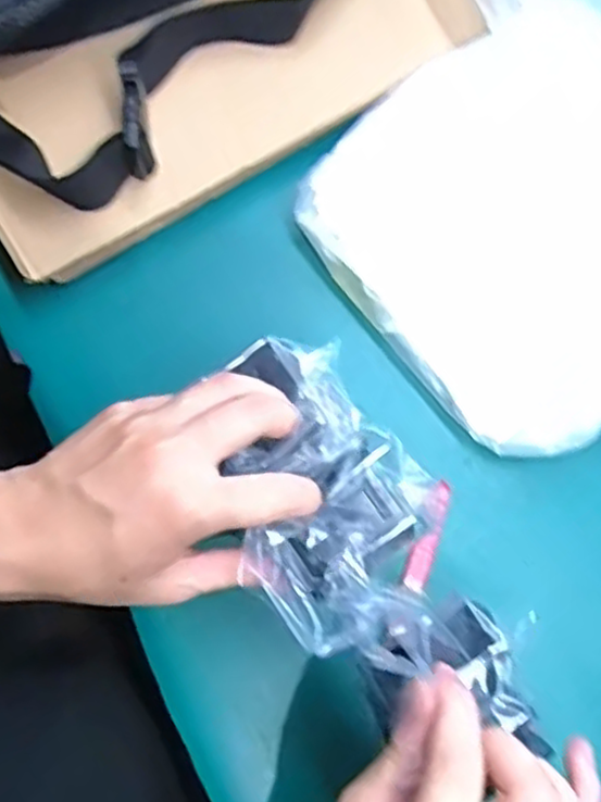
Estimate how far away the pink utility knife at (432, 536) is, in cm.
44.7
